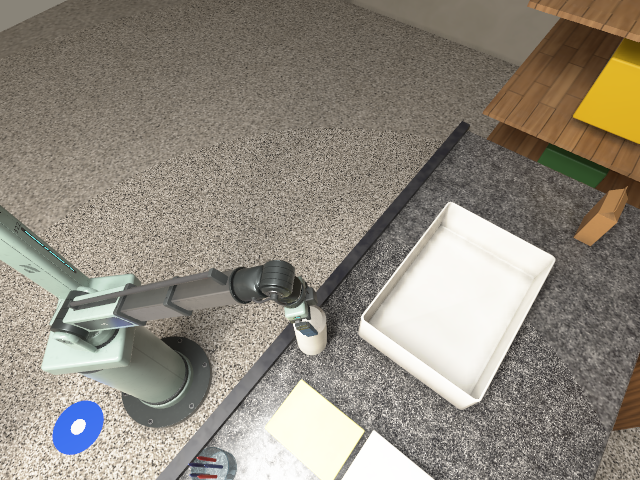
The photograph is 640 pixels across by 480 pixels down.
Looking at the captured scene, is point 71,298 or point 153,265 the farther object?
point 153,265

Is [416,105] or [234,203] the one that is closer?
[234,203]

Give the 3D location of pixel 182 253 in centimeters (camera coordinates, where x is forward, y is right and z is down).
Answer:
(257.4, -92.3, 9.1)

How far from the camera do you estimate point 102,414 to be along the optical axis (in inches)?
80.95

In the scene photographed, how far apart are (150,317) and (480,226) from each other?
1.05m

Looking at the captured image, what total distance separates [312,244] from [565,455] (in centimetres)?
181.0

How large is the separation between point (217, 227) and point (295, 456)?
1.92m

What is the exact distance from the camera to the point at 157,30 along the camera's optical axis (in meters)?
4.01

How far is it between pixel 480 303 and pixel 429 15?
3537 millimetres

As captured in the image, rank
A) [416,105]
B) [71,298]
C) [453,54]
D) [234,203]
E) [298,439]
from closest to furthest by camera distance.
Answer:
[298,439] < [71,298] < [234,203] < [416,105] < [453,54]

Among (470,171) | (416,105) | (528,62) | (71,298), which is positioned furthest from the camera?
(416,105)

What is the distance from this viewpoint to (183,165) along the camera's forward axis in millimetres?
2995

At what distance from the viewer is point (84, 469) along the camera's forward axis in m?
1.92

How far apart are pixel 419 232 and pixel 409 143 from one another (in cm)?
188.0

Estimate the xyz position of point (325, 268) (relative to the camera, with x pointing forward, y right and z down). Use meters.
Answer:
(2.490, 0.036, 0.185)

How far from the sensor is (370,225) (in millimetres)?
2658

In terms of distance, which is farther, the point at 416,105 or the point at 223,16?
the point at 223,16

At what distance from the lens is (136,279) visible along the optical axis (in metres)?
1.54

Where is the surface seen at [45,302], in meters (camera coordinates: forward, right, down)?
(2.408, -1.723, 0.392)

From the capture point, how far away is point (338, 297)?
4.104 feet

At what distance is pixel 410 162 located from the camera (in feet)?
9.70

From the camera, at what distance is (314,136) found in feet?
10.27

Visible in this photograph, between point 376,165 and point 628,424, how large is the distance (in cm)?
209.1
